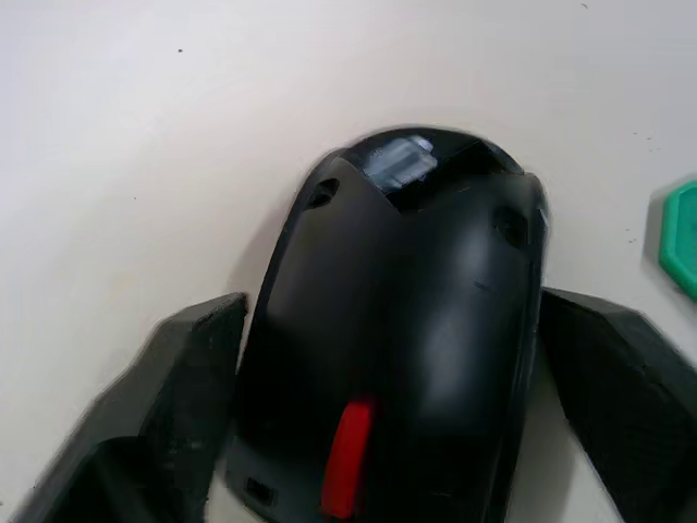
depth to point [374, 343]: 7.9 cm.
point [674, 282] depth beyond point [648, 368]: 4.0 cm.
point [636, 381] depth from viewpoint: 6.3 cm.
